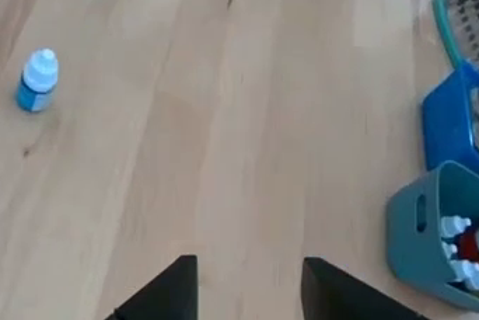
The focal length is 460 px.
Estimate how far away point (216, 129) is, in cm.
34.2
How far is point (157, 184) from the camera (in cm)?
30.2
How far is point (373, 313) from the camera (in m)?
0.075
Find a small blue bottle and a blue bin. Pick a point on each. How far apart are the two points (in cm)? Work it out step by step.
Small blue bottle: at (41, 68), depth ≈ 24.3 cm
Blue bin: at (446, 104), depth ≈ 46.0 cm
Offset in the image plane ≈ 33.0 cm
Depth offset = 46.0 - 24.3 = 21.7 cm
Total distance = √(offset in the image plane² + depth offset²) = √(33.0² + 21.7²) = 39.5 cm
